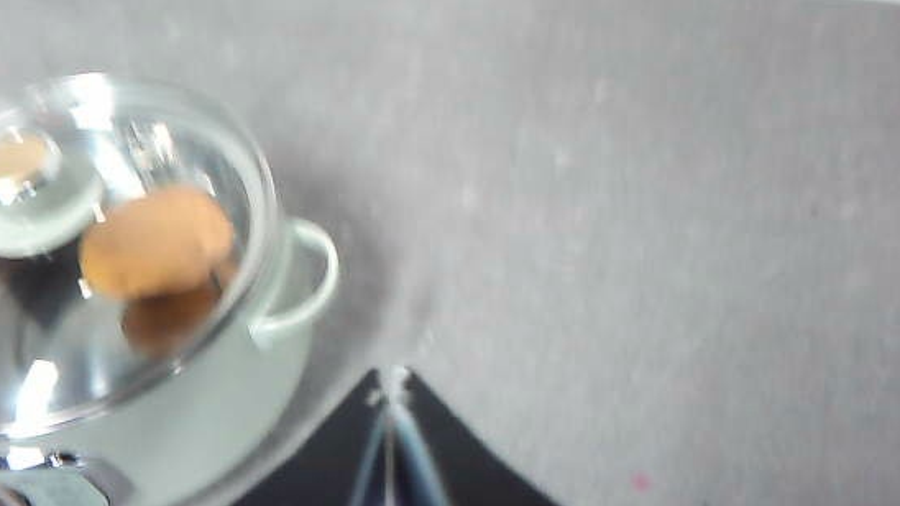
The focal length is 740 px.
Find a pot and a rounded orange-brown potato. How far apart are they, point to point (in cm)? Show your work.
Pot: at (13, 386), depth: about 46.7 cm
Rounded orange-brown potato: at (156, 245), depth: about 44.0 cm
Difference in the image plane: about 13.2 cm
Depth difference = 46.7 - 44.0 = 2.7 cm
Straight-line distance = sqrt(difference in the image plane^2 + depth difference^2) = sqrt(13.2^2 + 2.7^2) = 13.5 cm
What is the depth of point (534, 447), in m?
0.451
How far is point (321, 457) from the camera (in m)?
0.094
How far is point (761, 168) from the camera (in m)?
0.572
